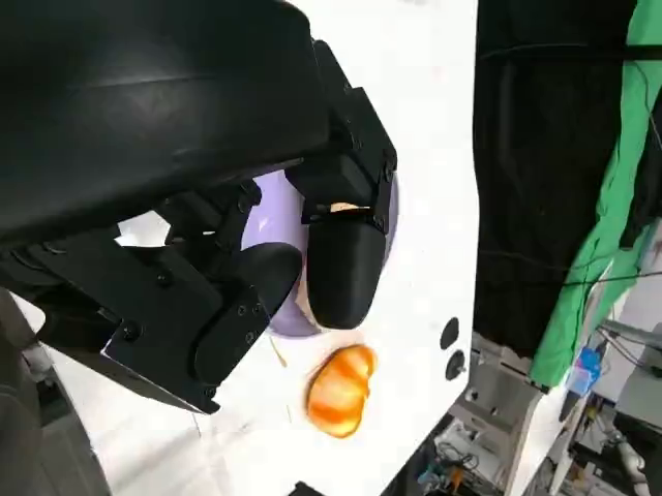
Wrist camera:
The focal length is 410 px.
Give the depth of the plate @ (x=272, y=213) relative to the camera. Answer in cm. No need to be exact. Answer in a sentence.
It's roughly 34 cm from the lens.

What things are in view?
A black gripper, a purple dish, an orange rounded object, a white table, two small dark objects, black and green fabric, and some cables and equipment.

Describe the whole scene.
A black robotic gripper reaches over a purple dish on a bright white table, with a shiny orange object lying nearby. Two small dark objects sit near the table's edge. Beyond the table are black and green fabric, cables and cluttered equipment.

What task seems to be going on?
The gripper seems to be picking up or placing an item at a purple dish on a white table.

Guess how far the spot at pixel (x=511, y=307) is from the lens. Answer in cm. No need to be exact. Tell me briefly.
Estimated at 100 cm.

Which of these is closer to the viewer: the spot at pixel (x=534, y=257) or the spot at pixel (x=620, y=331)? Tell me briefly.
The spot at pixel (x=534, y=257), by the look of it.

